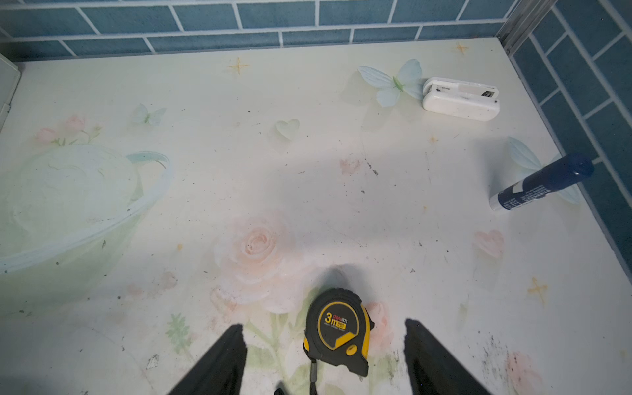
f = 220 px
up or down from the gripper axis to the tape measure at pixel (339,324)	Down
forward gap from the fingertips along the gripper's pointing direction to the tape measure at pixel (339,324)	7.6 centimeters
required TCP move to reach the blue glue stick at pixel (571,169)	Right: 23.4 centimeters, up: 2.4 centimeters, forward: 13.9 centimeters
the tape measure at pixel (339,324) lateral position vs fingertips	Right: 1.7 centimeters
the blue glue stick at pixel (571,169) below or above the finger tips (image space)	Above
